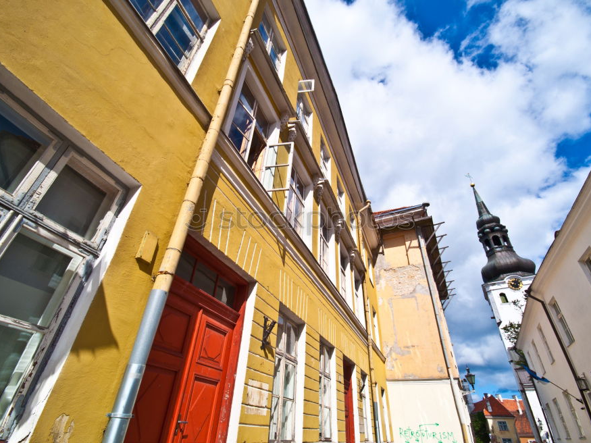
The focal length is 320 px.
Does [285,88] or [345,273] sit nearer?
[285,88]

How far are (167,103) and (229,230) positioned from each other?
1.81m

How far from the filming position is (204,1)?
196 inches

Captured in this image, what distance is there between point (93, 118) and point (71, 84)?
0.29m

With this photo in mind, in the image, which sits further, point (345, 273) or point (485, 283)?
point (485, 283)

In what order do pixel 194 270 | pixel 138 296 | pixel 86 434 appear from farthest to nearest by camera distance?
1. pixel 194 270
2. pixel 138 296
3. pixel 86 434

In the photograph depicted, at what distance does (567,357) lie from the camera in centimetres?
1348

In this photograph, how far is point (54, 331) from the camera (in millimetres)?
2320

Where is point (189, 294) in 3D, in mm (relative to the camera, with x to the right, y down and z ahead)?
(-1325, 909, 4044)

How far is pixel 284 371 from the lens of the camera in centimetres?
565

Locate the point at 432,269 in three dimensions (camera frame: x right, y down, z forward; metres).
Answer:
(9.31, 3.23, 21.70)

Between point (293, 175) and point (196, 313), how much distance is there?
192 inches

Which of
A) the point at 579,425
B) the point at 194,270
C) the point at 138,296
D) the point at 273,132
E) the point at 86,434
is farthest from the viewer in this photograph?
the point at 579,425

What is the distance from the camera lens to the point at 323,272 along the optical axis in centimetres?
815

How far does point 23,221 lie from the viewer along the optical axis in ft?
7.51

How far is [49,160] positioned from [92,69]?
93 cm

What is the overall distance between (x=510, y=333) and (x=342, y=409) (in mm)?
46916

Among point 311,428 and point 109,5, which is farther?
point 311,428

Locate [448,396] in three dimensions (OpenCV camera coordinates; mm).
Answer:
(6808, 7747, 14190)

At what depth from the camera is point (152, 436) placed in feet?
10.5

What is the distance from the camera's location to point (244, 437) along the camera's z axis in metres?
4.05

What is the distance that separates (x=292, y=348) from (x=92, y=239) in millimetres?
4453

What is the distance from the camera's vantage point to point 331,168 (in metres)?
11.4
